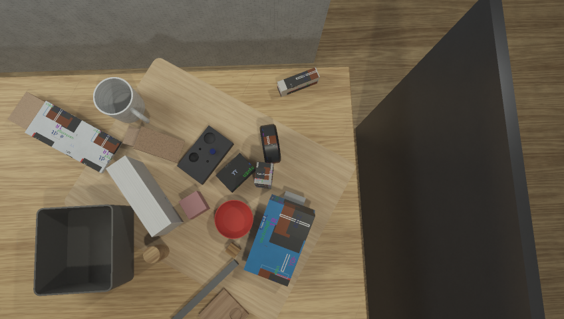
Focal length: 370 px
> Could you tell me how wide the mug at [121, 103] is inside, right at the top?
Roughly 7 centimetres
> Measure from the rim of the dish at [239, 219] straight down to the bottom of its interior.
Roughly 3 centimetres
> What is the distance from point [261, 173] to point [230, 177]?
Roughly 10 centimetres
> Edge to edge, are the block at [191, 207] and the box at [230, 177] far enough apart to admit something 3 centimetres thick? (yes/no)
Yes
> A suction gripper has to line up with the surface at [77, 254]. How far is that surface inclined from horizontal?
Roughly 0°
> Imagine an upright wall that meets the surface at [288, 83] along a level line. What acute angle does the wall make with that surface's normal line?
Roughly 0°
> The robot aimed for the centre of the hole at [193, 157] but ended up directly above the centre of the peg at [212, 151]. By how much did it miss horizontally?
Roughly 4 centimetres
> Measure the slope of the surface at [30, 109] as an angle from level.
Roughly 0°
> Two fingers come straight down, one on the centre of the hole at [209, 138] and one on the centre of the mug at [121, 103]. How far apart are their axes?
Roughly 20 centimetres
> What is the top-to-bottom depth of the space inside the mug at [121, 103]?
Roughly 8 centimetres
